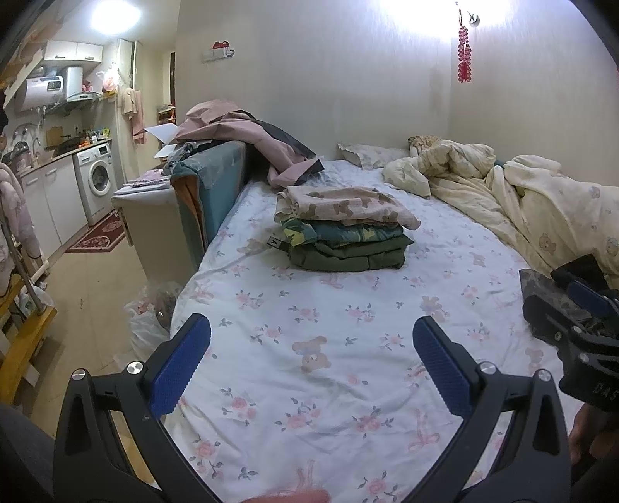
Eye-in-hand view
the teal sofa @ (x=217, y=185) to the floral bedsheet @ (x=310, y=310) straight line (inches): 14
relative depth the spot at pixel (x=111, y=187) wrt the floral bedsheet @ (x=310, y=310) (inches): 56
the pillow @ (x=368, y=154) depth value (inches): 52
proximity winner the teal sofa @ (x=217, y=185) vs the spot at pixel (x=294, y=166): teal sofa @ (x=217, y=185)
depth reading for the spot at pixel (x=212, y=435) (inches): 7
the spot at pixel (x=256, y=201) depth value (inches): 28
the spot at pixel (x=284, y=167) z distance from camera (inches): 35
